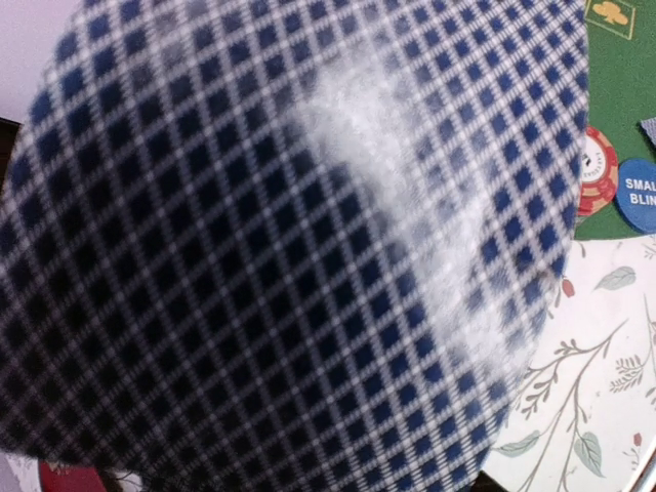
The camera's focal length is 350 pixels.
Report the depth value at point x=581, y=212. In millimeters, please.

132 millimeters

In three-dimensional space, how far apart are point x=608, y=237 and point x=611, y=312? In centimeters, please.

4 centimeters

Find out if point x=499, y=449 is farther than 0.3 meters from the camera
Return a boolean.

false

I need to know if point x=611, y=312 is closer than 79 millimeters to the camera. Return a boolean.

false

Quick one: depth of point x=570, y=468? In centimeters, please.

13 centimeters

